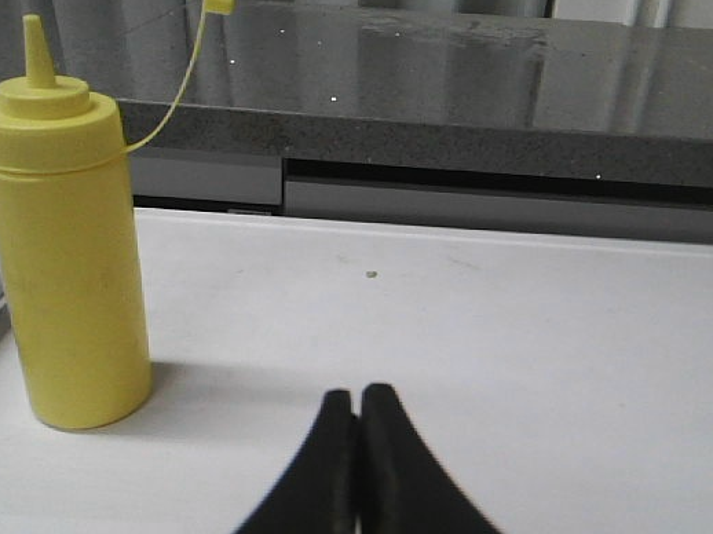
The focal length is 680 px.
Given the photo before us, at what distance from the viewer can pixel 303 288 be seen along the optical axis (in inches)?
19.45

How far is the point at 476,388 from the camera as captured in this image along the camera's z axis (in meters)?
0.402

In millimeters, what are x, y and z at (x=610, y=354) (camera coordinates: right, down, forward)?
(163, 56, 439)

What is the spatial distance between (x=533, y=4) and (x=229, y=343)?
880 millimetres

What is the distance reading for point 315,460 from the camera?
0.088 meters

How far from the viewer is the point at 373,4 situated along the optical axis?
1129 millimetres

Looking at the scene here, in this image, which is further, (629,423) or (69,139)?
(629,423)

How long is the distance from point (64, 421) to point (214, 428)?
0.075 meters

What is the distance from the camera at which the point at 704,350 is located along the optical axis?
1.473 ft

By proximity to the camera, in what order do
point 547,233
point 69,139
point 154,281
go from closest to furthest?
point 69,139, point 154,281, point 547,233

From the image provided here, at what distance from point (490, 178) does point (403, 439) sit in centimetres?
52.4

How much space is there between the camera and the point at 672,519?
324 millimetres

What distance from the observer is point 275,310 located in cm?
46.7

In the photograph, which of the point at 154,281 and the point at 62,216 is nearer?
the point at 62,216

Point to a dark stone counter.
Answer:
(474, 76)

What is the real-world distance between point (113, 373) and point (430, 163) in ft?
1.027

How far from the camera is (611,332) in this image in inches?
18.19

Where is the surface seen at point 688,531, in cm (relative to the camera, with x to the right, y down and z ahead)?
(15.3, 12.2, 31.8)
